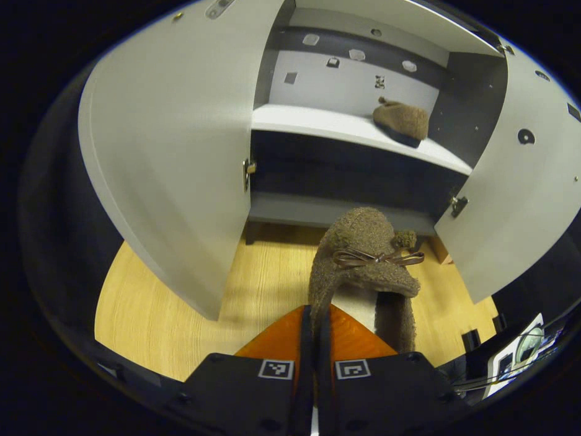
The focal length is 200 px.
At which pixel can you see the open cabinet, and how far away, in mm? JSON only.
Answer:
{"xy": [353, 155], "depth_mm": 524}

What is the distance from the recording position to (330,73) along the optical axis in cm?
37.5

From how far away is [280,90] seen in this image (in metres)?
0.425

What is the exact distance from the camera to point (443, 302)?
39.3 cm

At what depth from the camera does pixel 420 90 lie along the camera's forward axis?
0.357m

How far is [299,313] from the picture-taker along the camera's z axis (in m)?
0.115

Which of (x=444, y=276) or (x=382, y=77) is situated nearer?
(x=382, y=77)

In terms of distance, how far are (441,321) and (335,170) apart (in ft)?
1.914

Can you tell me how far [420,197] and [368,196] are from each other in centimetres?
21.6

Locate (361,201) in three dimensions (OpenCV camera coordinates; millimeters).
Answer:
(171, -45, 454)

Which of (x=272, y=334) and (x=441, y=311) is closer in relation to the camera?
(x=272, y=334)

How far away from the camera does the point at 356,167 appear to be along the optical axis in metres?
0.554

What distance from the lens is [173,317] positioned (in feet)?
1.098

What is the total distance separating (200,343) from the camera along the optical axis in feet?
0.987

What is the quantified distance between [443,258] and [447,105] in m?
0.557

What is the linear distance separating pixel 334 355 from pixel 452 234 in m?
0.489

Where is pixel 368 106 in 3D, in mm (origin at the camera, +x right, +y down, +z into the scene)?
(201, -351, 434)

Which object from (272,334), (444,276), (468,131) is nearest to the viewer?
(272,334)
